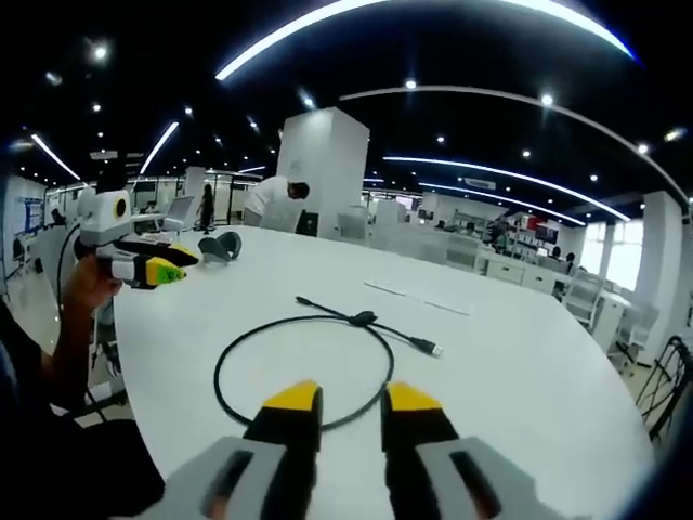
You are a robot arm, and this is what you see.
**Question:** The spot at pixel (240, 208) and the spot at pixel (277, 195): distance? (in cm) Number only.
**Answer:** 558

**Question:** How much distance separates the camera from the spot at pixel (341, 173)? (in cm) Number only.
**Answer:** 337

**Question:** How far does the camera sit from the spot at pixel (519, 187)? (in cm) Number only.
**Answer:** 512

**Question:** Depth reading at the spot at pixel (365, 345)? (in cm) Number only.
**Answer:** 35

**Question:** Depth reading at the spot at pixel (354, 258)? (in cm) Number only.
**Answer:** 105

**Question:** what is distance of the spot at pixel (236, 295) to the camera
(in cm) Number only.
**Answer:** 47

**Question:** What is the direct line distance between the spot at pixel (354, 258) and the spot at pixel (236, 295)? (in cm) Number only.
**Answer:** 66

